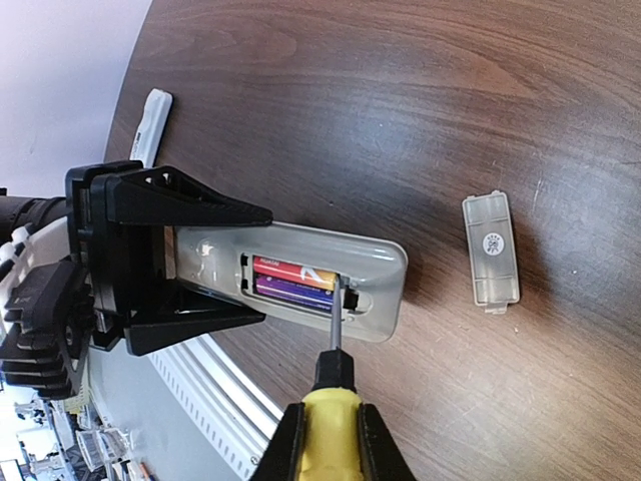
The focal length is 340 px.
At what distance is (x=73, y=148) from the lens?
0.508 metres

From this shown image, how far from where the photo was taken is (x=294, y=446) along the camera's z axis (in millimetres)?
67

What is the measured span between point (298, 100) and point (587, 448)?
293 mm

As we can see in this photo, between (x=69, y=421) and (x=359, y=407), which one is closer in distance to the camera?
(x=359, y=407)

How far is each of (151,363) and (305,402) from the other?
0.404 meters

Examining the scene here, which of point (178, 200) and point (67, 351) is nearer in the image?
point (67, 351)

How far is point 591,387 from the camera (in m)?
0.124

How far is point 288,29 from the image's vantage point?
245 millimetres

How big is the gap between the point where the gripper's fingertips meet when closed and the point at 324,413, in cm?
1.3

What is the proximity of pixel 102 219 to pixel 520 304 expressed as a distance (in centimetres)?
20.7

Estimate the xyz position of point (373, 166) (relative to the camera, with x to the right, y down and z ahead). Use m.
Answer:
(0.029, -0.043, 0.202)

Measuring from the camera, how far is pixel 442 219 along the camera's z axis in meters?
0.177

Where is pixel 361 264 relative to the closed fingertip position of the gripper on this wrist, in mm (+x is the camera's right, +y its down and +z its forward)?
(14, -43, 55)

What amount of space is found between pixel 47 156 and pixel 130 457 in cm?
62.7

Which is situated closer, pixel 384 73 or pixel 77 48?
pixel 384 73

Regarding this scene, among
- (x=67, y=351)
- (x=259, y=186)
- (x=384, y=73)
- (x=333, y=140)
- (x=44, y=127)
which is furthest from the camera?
(x=44, y=127)

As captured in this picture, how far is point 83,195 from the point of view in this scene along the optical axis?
0.136 metres

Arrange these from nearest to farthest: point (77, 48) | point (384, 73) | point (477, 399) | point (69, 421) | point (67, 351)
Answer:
point (67, 351), point (477, 399), point (384, 73), point (77, 48), point (69, 421)

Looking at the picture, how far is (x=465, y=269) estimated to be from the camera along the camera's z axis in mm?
169

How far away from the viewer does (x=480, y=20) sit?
156 millimetres

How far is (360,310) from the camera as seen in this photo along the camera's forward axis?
15.0 cm

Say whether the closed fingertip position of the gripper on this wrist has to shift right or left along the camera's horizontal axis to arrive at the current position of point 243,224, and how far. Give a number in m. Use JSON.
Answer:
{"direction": "left", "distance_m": 0.041}

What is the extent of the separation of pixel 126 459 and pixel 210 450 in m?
0.448

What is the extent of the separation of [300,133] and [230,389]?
235 millimetres

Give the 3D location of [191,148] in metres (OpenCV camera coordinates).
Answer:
(-0.139, -0.093, 0.327)

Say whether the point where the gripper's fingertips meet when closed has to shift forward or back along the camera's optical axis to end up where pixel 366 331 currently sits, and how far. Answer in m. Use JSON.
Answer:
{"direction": "forward", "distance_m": 0.059}

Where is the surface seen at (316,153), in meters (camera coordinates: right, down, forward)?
(-0.006, -0.058, 0.228)
